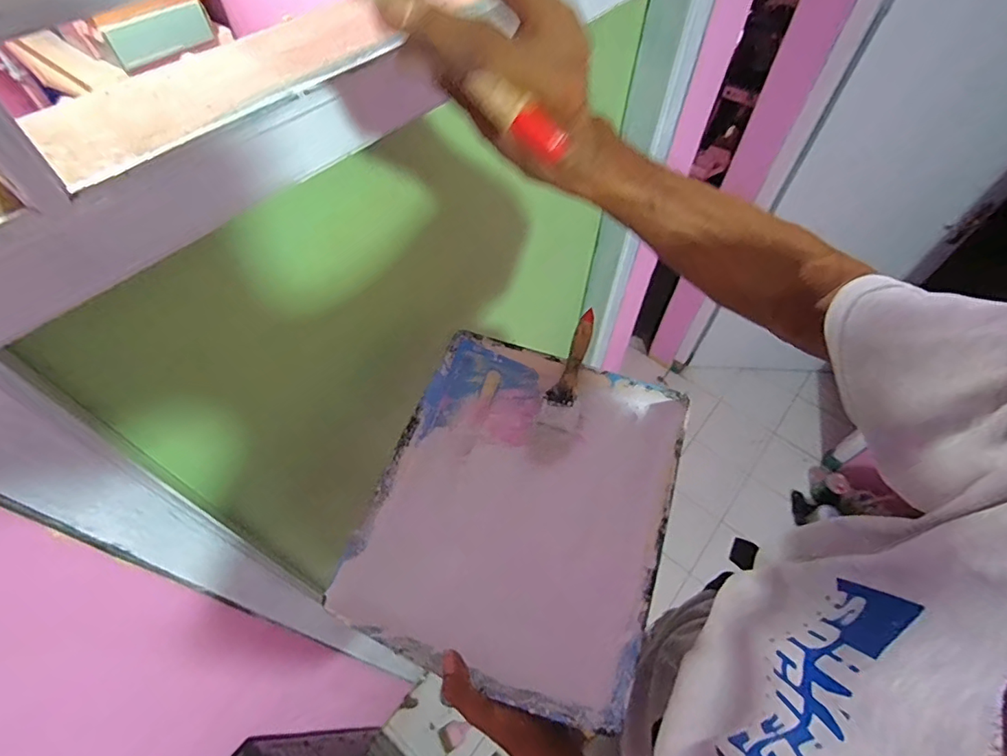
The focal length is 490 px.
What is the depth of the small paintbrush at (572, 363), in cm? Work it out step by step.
Edge pixels: (593, 309), (550, 403)
True span across the view ≈ 12.1 cm
Span in the image = √((593 - 550)² + (403 - 309)²) = 103 px
Distance = focal length × true span / span in the image = 490 × 12.1 / 103 = 57.6 cm
